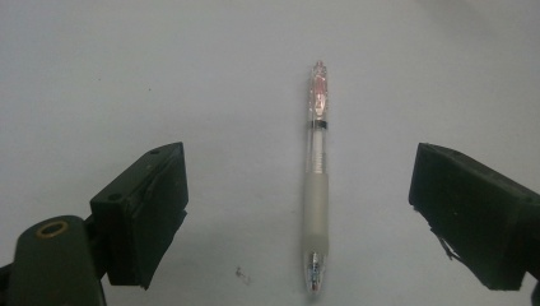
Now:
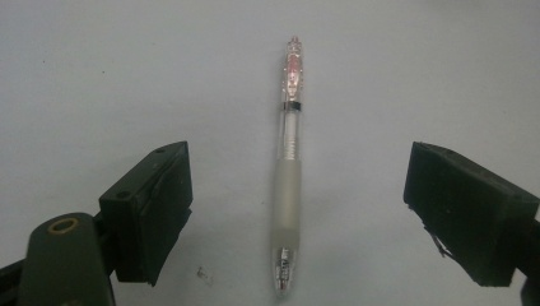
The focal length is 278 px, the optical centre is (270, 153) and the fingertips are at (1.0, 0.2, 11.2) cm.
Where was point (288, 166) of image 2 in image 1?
[316, 179]
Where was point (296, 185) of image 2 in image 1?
[324, 196]
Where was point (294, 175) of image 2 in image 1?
[322, 187]
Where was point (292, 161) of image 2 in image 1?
[320, 174]
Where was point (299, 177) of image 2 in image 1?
[327, 189]
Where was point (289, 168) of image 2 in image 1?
[318, 181]
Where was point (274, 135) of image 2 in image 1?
[302, 151]
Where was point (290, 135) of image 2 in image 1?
[317, 150]
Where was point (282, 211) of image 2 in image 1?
[311, 219]
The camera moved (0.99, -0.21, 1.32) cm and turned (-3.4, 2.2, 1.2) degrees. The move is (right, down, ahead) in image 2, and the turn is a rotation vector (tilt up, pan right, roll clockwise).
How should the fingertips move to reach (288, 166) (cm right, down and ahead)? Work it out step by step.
In image 1: (316, 179)
Lens distortion: small
With the camera's turn undone = (316, 179) rotated by (3.4, -2.2, -1.2) degrees = (305, 161)
Shift in x = 305 - 288 = 17 px
Pixels from centre = 305 - 270 = 35 px
Depth = (focal length * move right - pixels from centre * move ahead) / shift = (278 * 0.99 - 35 * 1.32) / 17 = (275.22 - 46.2) / 17 = 229.02 / 17 = 13.5 cm
Right of the camera = (x - centre x) * depth / focal length = (288 - 270) * 13.5 / 278 = 0.9 cm
Down from the camera = (y - centre y) * depth / focal length = (166 - 153) * 13.5 / 278 = 0.6 cm
Offset = (right, down, depth) - fingertips = (0.9, 0.6, 13.5) - (1.0, 0.2, 11.2) = (-0.1, 0.4, 2.3) cm
Would closing now pinch that exact spot? no
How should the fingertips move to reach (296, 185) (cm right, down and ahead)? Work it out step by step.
In image 1: (324, 196)
Lens distortion: small
With the camera's turn undone = (324, 196) rotated by (3.4, -2.2, -1.2) degrees = (313, 178)
Shift in x = 313 - 296 = 17 px
Pixels from centre = 313 - 270 = 43 px
Depth = (focal length * move right - pixels from centre * move ahead) / shift = (278 * 0.99 - 43 * 1.32) / 17 = (275.22 - 56.76) / 17 = 218.46 / 17 = 12.9 cm
Right of the camera = (x - centre x) * depth / focal length = (296 - 270) * 12.9 / 278 = 1.2 cm
Down from the camera = (y - centre y) * depth / focal length = (185 - 153) * 12.9 / 278 = 1.5 cm
Offset = (right, down, depth) - fingertips = (1.2, 1.5, 12.9) - (1.0, 0.2, 11.2) = (0.2, 1.3, 1.7) cm
Would closing now pinch that exact spot? maybe
